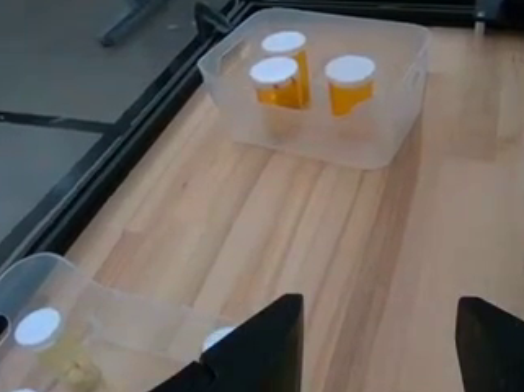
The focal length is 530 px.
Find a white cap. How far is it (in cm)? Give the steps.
Pixel: (350, 67)
Opposite edges: (325, 70), (374, 70)
Size in pixels = 374 − 325 = 49 px
True size ≈ 4.5 cm
Depth = focal length × true size ÷ size in pixels = 530 × 4.5 ÷ 49 = 48.7 cm
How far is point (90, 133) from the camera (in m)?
2.12
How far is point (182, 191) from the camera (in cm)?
48.6
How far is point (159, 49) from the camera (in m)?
2.59
